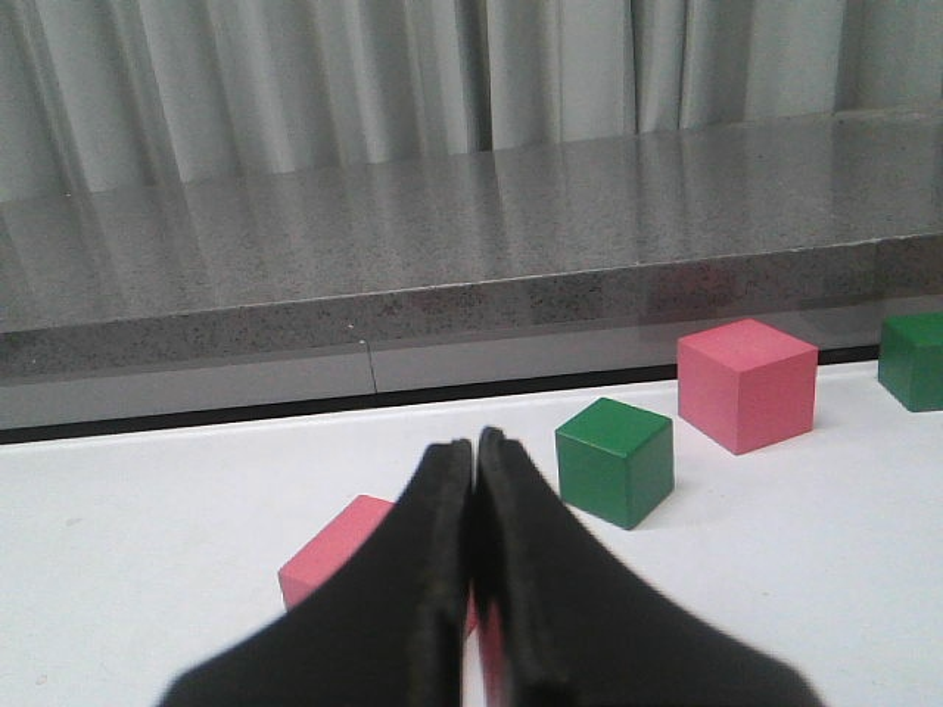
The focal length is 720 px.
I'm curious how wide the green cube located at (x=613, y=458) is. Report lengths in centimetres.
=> Somewhere near 6.7 centimetres.
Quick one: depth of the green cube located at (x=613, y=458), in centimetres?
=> The camera is 39.2 centimetres from the green cube located at (x=613, y=458).
